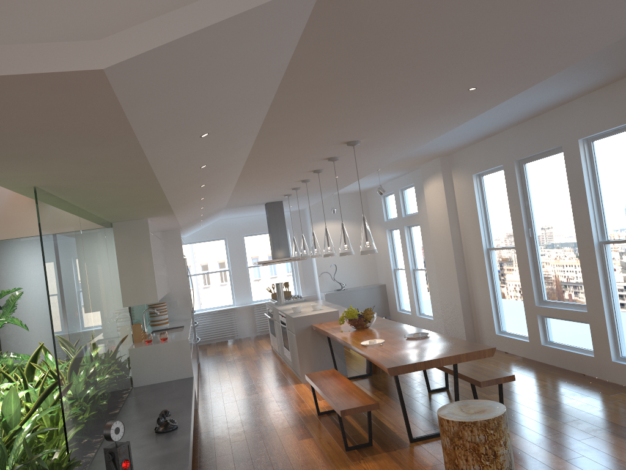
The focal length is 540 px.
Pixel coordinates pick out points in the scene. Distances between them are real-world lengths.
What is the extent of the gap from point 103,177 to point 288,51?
1639 millimetres

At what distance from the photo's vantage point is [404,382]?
6.16m

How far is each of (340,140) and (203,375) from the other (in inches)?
195

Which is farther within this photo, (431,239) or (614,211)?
(431,239)

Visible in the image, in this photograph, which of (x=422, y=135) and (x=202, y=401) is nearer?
(x=422, y=135)

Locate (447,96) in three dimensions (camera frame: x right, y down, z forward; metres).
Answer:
(0.90, -0.92, 3.62)

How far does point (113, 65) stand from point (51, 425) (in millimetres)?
3278

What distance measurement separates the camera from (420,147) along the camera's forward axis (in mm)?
6722

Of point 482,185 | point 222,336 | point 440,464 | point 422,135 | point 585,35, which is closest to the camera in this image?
point 585,35

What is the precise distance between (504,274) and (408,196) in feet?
9.94

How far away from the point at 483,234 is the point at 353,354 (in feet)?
8.60

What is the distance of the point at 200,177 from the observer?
180 inches

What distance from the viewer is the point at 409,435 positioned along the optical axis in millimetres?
4338

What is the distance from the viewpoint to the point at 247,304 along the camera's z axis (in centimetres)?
1153

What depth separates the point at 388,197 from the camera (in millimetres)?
10592

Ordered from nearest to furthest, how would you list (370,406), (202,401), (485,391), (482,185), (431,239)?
(370,406) → (485,391) → (202,401) → (482,185) → (431,239)

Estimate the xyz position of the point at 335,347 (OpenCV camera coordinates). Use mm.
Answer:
(284, 1427, 6895)

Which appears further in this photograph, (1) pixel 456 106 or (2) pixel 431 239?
(2) pixel 431 239

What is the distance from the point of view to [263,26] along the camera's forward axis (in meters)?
1.95

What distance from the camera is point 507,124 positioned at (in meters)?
5.96

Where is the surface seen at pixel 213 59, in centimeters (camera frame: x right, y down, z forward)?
(-37, -65, 202)

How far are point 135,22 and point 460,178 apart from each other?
632cm

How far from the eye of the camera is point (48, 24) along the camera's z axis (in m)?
1.74
